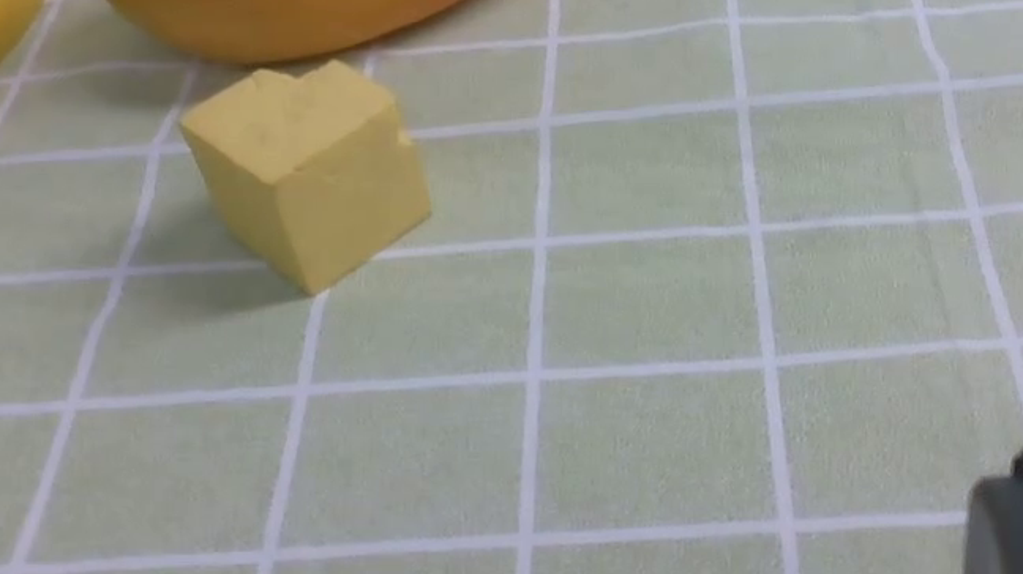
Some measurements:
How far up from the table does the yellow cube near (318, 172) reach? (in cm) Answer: 3.4
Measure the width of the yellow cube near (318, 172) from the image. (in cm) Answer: 4.8
